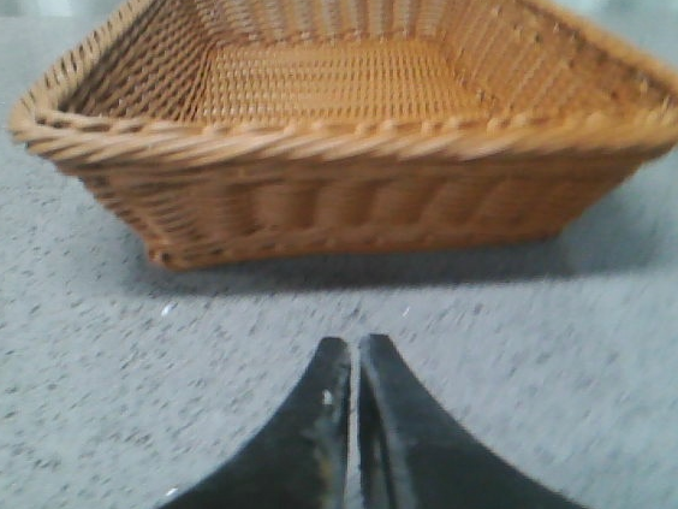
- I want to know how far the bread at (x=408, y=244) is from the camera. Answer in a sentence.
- The camera can't see the bread from here.
- Find the depth of pixel (x=464, y=9). Answer in a sentence.
- Along the camera's viewing axis, pixel (x=464, y=9) is 16.4 inches out.
- Depth reading at the tape at (x=419, y=252)? Answer in a sentence.
- I can't spot any tape.
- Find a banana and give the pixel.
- I can't see the banana here.
